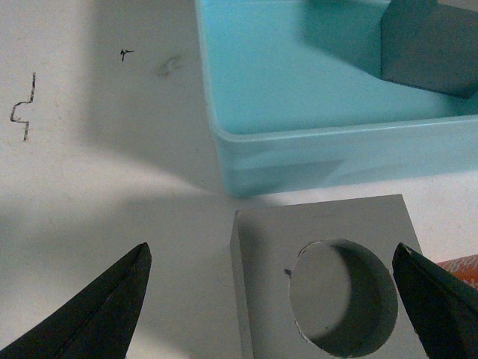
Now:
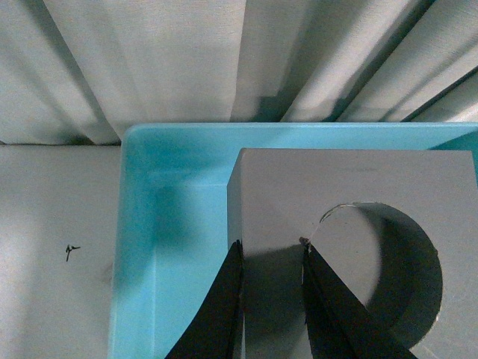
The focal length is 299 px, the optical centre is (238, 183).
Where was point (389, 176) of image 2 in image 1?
moved
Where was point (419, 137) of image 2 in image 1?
out of view
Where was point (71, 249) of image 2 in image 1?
[125, 52]
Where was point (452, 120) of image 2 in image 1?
out of view
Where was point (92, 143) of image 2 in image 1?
out of view
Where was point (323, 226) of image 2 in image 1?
moved
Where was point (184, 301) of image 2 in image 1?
[241, 87]
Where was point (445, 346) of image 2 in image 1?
out of view
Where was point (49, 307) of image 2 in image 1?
[111, 95]
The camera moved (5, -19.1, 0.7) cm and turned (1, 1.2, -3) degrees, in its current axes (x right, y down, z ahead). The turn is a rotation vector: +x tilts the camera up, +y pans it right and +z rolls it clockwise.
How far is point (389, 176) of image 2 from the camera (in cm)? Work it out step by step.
Match in image 1: it moved, so can't triangulate
Depth by eye ≈ 10.5 cm
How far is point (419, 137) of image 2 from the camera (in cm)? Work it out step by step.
Match in image 1: out of view, so can't triangulate
Depth by eye ≈ 27.8 cm
